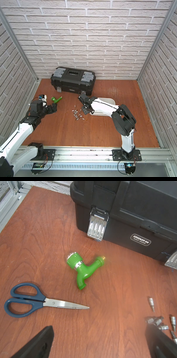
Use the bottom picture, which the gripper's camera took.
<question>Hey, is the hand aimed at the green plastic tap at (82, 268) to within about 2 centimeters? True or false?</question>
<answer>False</answer>
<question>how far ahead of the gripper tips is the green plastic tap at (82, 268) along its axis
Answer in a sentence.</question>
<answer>The green plastic tap at (82, 268) is 16 centimeters ahead.</answer>
